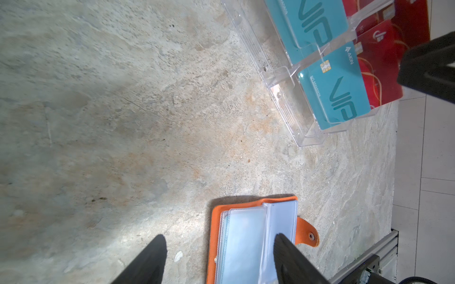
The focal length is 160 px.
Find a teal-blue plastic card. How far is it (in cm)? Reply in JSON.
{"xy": [330, 80], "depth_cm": 18.7}
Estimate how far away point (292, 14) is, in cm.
16.1
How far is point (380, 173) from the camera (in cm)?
44.2
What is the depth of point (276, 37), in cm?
20.8
